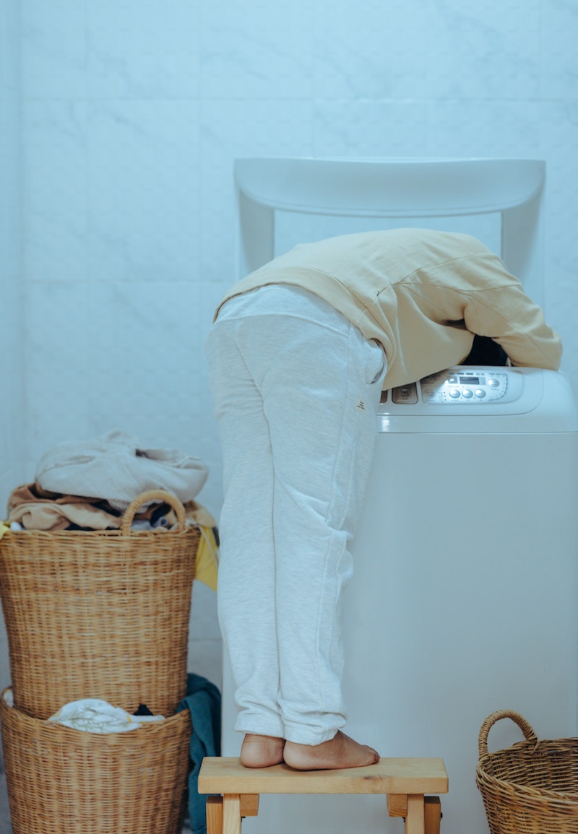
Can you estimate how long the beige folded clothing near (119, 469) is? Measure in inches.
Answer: 11.3 inches
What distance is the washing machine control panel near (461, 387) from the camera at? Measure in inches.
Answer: 85.0 inches
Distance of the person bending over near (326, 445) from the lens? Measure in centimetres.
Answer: 184.2 centimetres
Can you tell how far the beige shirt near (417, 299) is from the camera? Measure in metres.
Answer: 2.047 metres
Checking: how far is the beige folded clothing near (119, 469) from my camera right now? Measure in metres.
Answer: 2.263 metres
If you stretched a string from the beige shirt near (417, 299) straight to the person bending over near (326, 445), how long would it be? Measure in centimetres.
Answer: 33.2 centimetres
